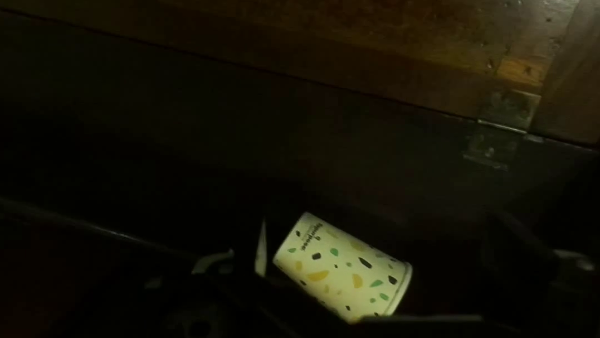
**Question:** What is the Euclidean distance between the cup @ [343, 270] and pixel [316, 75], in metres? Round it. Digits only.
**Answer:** 0.17

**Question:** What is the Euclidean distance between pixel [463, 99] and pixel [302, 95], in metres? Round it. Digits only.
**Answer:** 0.14

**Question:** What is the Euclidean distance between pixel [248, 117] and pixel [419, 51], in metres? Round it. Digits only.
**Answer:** 0.17

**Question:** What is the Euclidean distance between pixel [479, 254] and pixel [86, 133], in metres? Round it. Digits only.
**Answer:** 0.43

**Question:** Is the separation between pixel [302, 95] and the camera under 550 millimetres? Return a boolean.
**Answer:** true

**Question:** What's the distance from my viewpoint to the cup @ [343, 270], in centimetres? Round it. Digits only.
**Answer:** 35

